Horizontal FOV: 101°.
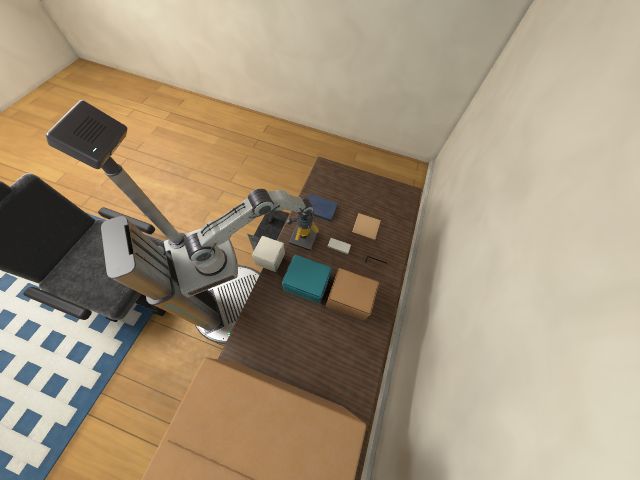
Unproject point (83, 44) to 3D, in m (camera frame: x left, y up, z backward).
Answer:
(2.915, 2.409, -3.244)

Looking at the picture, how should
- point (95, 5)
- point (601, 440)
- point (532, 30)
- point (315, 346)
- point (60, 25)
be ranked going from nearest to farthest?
point (601, 440), point (315, 346), point (532, 30), point (95, 5), point (60, 25)

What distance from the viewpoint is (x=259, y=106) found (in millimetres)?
3122

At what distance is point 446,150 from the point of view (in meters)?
2.555

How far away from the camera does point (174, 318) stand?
6.722ft

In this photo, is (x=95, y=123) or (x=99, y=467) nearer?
(x=95, y=123)

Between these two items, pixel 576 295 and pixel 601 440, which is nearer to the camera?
pixel 601 440

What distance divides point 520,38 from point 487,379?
204.4cm

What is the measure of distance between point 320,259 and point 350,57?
1.913 metres

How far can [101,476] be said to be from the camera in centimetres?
160.7

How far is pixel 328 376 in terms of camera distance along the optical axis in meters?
1.272

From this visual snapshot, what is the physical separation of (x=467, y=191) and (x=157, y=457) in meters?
1.907

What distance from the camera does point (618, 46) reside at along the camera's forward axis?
0.841 metres

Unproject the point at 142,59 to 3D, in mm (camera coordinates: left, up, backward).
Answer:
(2109, 2145, -3128)

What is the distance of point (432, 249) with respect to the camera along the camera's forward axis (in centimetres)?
195.7

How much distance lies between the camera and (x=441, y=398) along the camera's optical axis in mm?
1153

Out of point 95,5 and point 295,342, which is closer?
point 295,342

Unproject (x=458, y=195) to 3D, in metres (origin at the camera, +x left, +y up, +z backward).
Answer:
(-0.951, 0.305, -1.807)

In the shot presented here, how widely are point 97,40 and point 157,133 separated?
145.8 centimetres

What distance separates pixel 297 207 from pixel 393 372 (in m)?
1.424

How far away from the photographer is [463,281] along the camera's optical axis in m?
1.319

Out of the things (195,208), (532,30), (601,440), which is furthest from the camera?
(195,208)

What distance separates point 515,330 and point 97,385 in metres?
2.461
